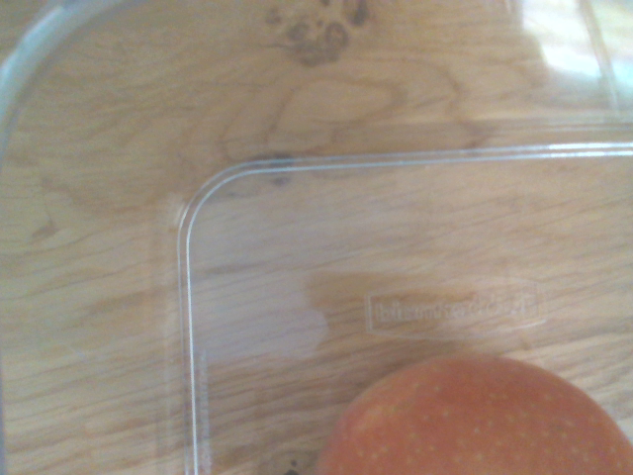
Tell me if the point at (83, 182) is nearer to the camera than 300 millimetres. yes
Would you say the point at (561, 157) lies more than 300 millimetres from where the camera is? no
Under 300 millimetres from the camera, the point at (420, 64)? yes
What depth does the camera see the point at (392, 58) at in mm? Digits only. 180
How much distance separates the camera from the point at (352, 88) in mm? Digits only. 179
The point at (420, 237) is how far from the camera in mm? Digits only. 177
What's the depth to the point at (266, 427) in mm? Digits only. 173
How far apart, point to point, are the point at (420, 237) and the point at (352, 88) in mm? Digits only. 49
